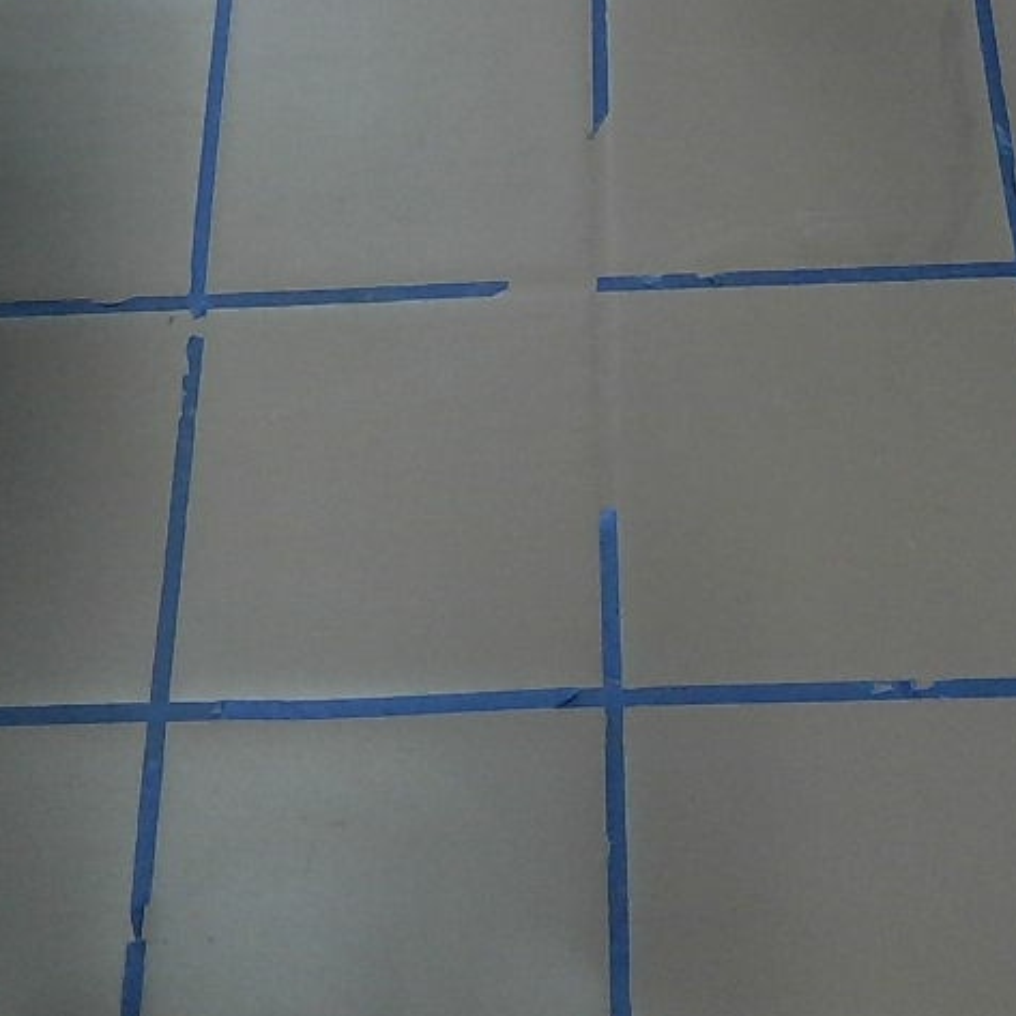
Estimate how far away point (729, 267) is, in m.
0.88
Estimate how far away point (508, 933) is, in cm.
74.0
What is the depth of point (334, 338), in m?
0.88
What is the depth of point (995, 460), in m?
0.82
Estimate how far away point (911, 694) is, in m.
0.78
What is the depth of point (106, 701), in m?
0.80
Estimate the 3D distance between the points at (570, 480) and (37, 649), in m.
0.30
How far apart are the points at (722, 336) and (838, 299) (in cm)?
7.1
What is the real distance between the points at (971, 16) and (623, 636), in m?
0.45
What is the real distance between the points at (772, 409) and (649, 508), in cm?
9.0
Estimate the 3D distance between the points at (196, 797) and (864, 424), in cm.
40.9
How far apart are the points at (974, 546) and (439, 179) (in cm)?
37.9
